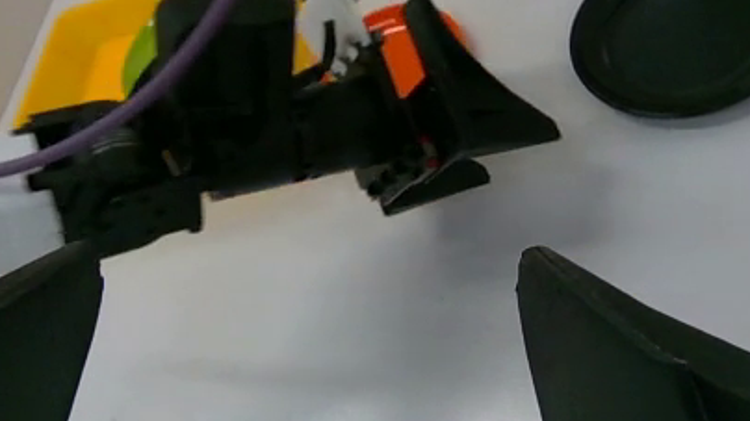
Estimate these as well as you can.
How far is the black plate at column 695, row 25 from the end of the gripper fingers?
44.8 centimetres.
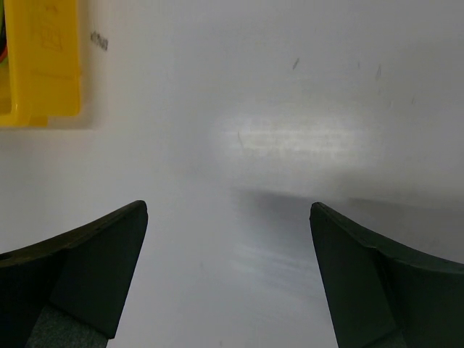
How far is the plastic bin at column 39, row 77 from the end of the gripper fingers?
22.9 centimetres.
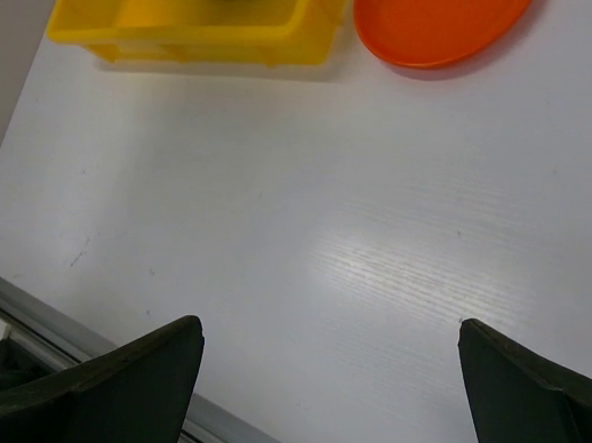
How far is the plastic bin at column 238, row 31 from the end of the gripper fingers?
32.5 centimetres.
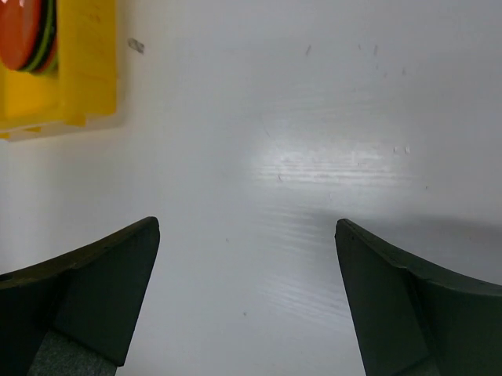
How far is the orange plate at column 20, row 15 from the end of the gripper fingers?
41.2 centimetres.
